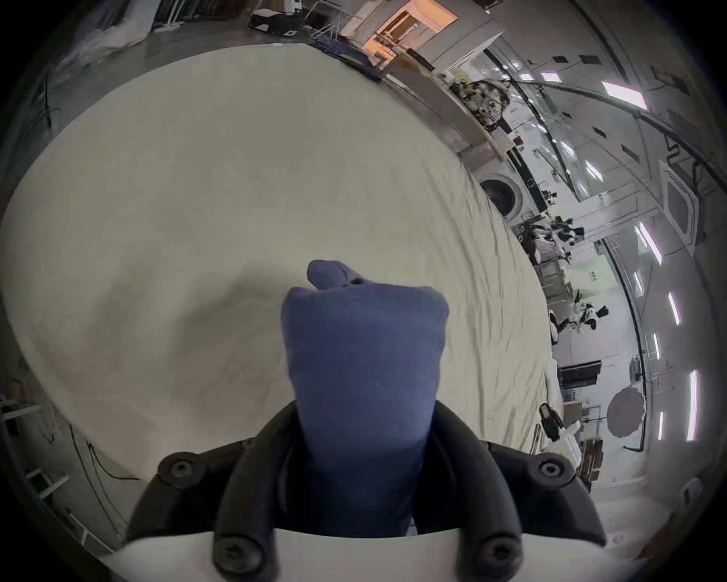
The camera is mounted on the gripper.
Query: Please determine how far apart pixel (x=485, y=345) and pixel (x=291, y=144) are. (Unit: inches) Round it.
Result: ~21 inches
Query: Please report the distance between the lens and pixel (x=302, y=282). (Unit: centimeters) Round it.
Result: ~21 centimeters
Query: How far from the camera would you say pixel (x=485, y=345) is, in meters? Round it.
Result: ~0.43 meters
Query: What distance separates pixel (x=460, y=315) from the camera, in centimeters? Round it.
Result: ~39 centimeters
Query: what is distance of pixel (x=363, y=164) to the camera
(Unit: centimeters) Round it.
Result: ~32 centimeters
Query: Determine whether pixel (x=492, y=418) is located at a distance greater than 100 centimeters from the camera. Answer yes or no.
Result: no
